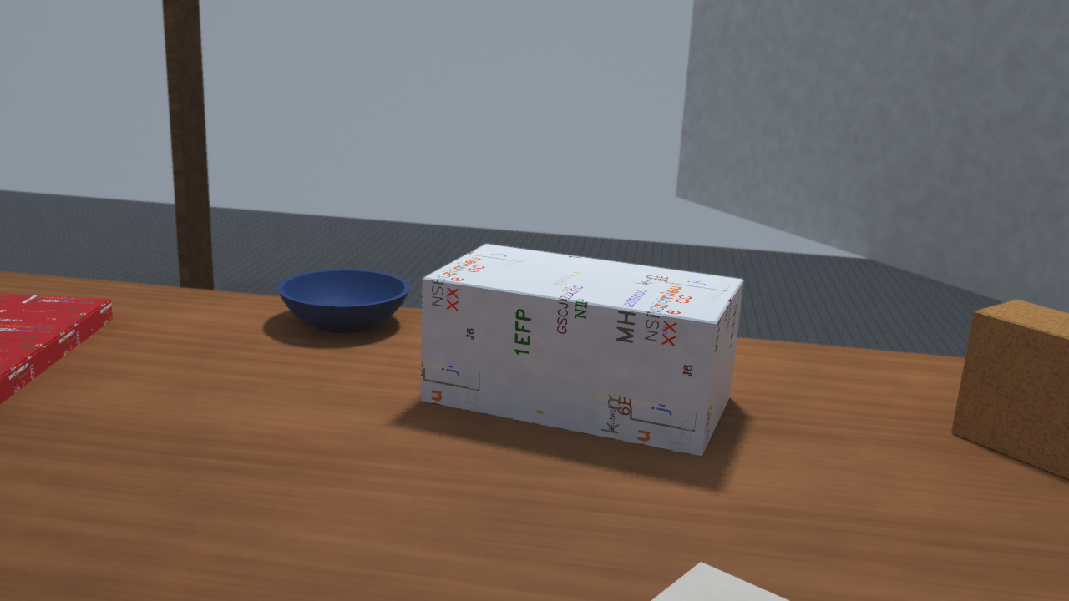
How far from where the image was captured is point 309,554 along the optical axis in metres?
0.35

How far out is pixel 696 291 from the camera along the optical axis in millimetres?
459

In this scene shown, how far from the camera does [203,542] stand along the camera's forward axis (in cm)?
35.0

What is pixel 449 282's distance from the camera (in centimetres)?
45.6

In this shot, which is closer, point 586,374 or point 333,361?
point 586,374

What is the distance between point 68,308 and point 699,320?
14.02 inches

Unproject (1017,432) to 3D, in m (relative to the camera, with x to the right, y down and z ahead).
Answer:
(0.219, 0.060, 0.446)

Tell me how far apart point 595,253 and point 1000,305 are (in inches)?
158.46

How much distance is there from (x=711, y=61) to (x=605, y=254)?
163.5cm

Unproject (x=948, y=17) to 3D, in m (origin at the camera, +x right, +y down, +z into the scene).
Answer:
(1.736, -1.186, 4.121)

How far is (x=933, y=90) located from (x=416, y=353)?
4.19 meters

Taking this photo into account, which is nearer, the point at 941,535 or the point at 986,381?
the point at 941,535

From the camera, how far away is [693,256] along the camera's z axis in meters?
4.51

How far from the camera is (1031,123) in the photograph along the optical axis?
12.611 ft

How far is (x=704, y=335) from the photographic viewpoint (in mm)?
420

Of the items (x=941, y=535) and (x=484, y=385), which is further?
(x=484, y=385)

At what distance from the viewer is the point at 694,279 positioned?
48.0 centimetres
